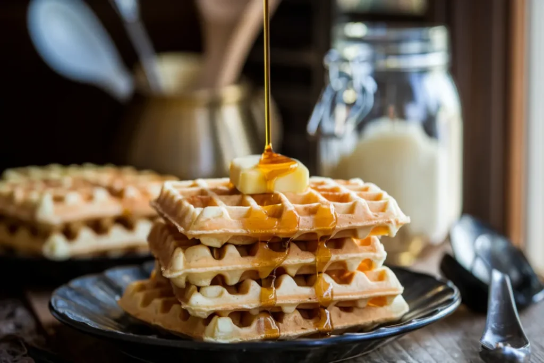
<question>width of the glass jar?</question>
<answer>9.7 cm</answer>
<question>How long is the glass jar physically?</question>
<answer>15.1 cm</answer>
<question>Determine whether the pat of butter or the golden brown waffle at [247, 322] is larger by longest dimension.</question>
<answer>the golden brown waffle</answer>
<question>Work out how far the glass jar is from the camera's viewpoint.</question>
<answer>80.3 cm</answer>
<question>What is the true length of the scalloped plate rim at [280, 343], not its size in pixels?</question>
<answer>18.7 cm</answer>
